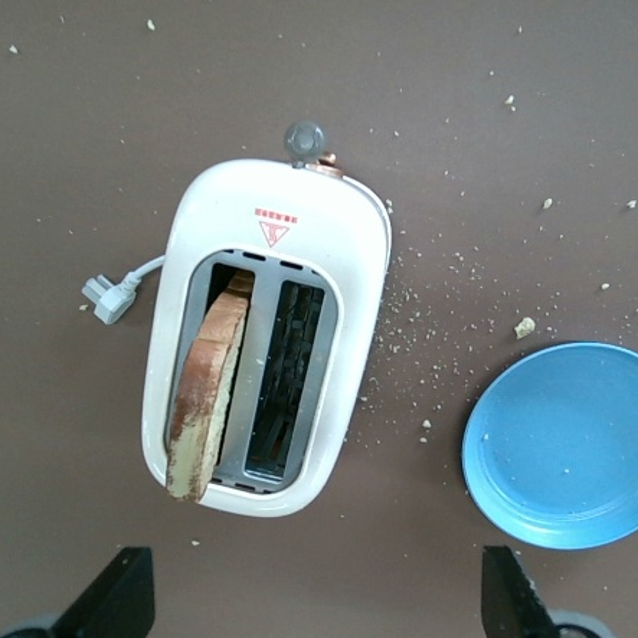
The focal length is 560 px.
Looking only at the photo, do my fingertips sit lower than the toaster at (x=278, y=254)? Yep.
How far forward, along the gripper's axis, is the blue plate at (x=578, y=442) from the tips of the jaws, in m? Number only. 0.334
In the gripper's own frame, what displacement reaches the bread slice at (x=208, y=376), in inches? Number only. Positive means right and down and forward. [-2.4, -1.5, 4.2]
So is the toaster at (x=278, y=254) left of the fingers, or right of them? left
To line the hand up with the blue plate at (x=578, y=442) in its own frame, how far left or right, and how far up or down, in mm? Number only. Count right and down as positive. [211, 53]
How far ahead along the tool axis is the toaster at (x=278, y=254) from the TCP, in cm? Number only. 15.7
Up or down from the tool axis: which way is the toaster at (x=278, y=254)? up
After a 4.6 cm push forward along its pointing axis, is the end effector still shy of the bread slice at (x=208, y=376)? Yep.
